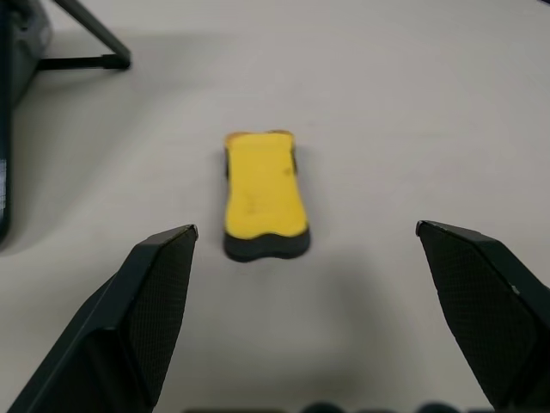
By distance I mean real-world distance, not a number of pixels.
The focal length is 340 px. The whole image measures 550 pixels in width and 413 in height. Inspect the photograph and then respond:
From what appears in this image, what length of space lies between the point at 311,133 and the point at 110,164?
0.114m

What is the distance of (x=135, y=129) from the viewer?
20.1cm

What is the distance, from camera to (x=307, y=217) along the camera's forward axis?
16.0 cm

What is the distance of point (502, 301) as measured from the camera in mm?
66

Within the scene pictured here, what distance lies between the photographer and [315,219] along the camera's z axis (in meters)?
0.159

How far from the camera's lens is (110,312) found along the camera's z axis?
0.196ft

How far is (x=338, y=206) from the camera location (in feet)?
0.540

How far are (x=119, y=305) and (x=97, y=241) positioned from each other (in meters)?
0.099

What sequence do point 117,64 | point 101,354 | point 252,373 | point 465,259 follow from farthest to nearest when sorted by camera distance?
point 117,64 → point 252,373 → point 465,259 → point 101,354

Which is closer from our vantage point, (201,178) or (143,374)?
(143,374)

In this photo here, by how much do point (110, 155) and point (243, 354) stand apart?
13.2cm

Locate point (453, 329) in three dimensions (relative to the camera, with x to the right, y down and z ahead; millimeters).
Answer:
(46, 31, 84)

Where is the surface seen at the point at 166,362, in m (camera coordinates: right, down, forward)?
(-0.024, 0.036, 0.077)

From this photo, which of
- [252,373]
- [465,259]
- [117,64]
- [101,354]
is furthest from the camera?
[117,64]

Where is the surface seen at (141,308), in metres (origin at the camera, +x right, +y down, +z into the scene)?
(-0.025, 0.019, 0.064)

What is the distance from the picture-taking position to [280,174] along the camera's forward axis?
161 millimetres

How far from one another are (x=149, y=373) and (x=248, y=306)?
0.210 ft

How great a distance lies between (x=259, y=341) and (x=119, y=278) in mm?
67

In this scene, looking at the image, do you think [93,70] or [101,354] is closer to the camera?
[101,354]

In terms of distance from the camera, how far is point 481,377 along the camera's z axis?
0.073m

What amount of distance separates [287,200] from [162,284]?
8.4 centimetres

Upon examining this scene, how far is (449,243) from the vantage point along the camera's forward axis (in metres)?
0.086

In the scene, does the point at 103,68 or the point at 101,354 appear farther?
the point at 103,68
